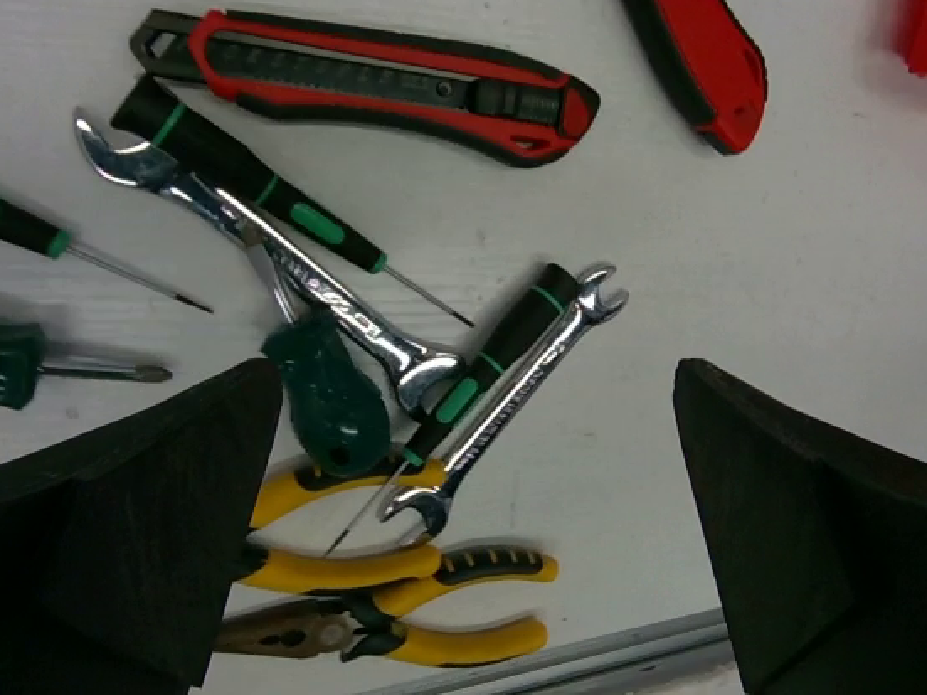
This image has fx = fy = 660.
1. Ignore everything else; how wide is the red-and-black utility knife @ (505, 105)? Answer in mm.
It's about 32 mm across.
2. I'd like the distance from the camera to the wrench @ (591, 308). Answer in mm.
That's 287 mm.
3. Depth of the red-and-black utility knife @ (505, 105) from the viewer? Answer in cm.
Somewhere near 23.9 cm.
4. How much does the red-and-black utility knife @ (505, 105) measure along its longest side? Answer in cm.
It's 15.8 cm long.
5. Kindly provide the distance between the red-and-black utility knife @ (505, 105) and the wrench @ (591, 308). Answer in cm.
Close to 9.7 cm.
